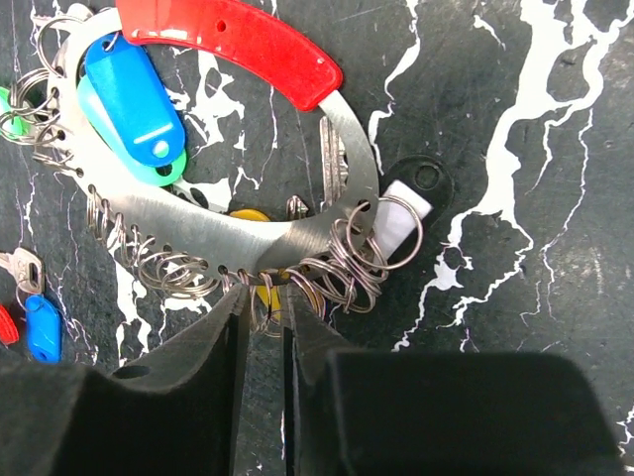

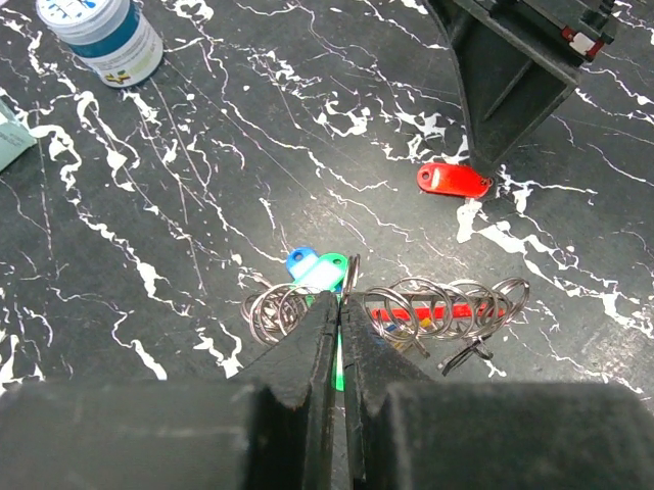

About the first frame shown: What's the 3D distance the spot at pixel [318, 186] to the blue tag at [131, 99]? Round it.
7cm

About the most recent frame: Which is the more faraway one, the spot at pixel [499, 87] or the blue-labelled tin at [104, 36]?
the blue-labelled tin at [104, 36]

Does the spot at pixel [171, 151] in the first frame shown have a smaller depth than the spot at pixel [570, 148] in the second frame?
yes

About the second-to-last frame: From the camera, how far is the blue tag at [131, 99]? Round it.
15cm

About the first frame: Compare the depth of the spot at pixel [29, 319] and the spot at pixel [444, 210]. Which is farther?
the spot at pixel [29, 319]

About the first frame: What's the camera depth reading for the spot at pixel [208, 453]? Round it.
7cm

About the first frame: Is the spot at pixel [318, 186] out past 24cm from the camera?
no

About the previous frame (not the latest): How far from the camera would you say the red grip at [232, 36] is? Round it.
13cm

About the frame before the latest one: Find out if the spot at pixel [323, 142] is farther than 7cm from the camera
yes

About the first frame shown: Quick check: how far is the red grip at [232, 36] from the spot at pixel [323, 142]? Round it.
4cm

